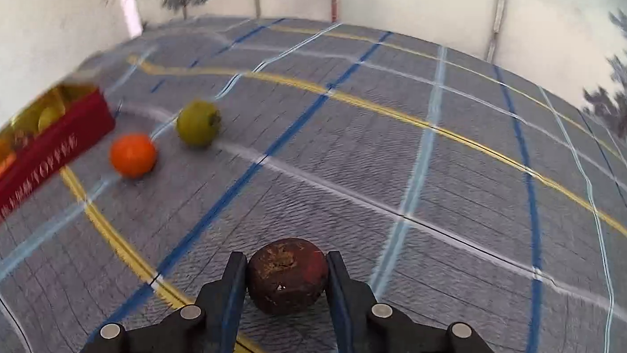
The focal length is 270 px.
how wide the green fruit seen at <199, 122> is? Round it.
Around 4 cm
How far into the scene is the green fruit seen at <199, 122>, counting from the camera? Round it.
Around 19 cm
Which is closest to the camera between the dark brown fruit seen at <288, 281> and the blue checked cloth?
The dark brown fruit
